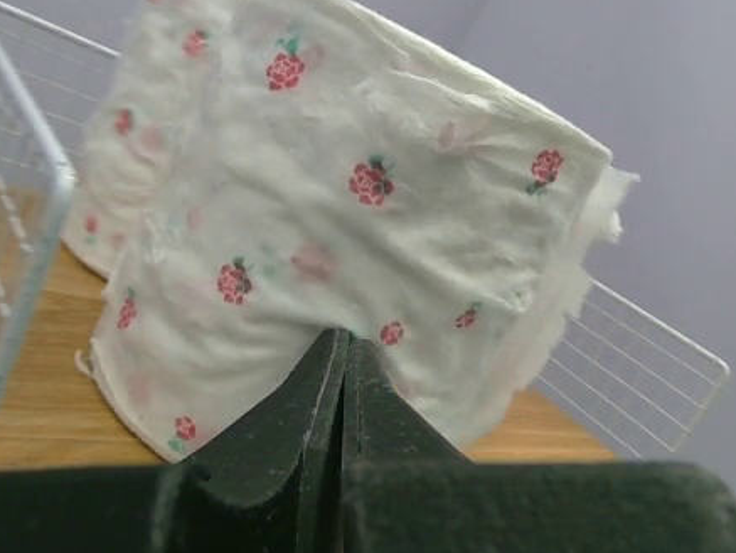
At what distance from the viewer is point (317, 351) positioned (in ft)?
0.436

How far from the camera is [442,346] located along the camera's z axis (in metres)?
0.151

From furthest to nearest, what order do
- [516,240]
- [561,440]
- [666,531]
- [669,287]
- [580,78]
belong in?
[580,78] > [669,287] > [561,440] > [516,240] > [666,531]

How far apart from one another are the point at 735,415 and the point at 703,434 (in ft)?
0.102

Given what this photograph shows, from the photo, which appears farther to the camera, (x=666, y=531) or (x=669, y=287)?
(x=669, y=287)

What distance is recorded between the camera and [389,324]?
15.0 cm

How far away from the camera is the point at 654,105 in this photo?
0.553 meters

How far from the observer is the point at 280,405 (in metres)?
0.101

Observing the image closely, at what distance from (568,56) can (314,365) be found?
0.561m

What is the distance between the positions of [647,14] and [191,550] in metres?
0.625

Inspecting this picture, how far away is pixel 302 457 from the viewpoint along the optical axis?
8.2 centimetres

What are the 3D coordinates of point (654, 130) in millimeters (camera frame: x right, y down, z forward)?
(243, -123, 552)

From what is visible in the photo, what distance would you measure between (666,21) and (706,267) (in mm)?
210

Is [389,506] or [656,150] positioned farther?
[656,150]

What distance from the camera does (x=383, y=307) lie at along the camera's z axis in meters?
0.149

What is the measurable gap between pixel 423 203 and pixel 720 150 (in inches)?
18.48

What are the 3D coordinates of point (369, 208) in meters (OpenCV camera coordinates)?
(0.000, -0.015, 0.144)

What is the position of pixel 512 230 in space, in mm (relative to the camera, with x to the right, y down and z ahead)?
(32, -10, 147)

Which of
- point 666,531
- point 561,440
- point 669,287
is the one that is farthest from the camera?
point 669,287

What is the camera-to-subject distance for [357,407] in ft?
0.327

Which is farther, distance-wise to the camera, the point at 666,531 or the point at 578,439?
the point at 578,439

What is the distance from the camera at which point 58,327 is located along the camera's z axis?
202 mm

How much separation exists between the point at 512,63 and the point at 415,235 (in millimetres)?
548
